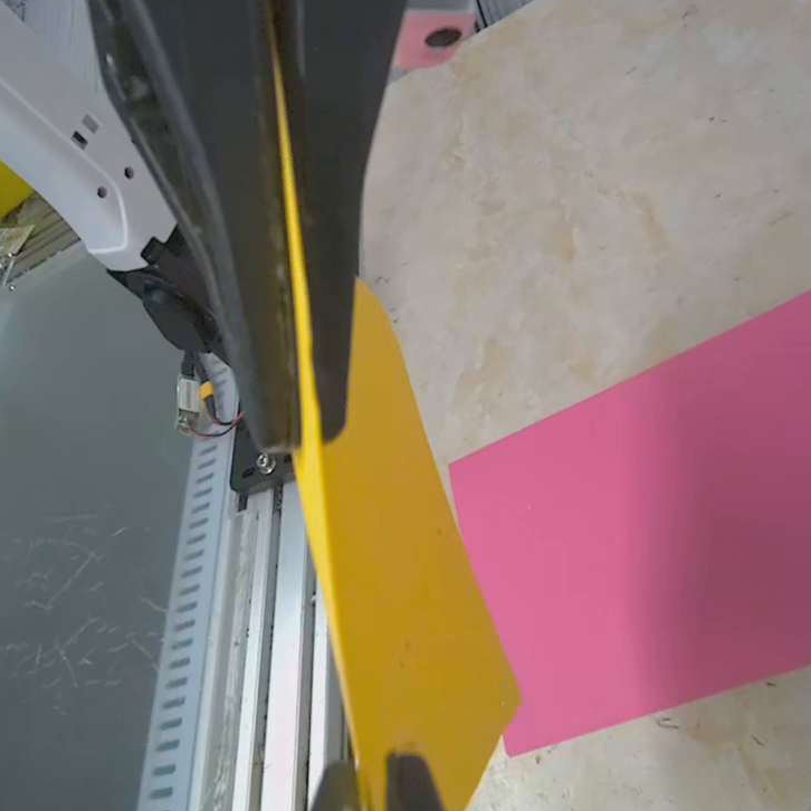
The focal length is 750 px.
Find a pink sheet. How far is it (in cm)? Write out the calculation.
Pixel: (731, 524)
Edges: (671, 360), (771, 675)
Size in the image = sqrt((771 - 671)^2 + (675 - 360)^2) = 330 px
Physical size: about 14.0 cm
Depth = focal length * physical size / size in the image = 750 * 14.0 / 330 = 31.8 cm
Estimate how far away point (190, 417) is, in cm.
54.5
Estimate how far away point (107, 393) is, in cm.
64.7
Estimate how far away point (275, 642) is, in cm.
42.3
